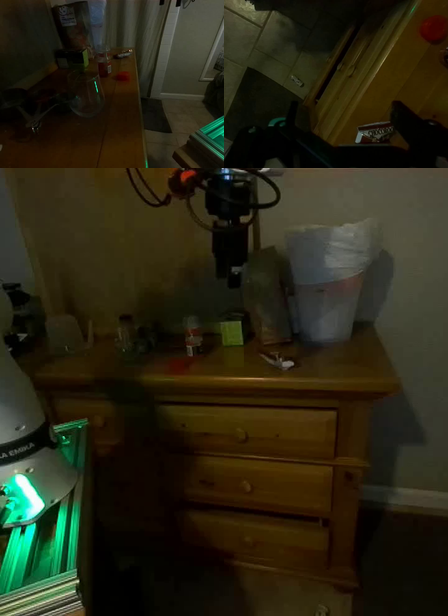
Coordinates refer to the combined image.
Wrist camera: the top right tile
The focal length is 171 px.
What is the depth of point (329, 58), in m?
1.080
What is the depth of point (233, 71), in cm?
131.2
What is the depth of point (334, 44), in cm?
131.7
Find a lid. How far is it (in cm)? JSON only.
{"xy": [434, 28], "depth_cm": 38.6}
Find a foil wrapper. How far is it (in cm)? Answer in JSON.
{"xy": [374, 132], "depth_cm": 41.1}
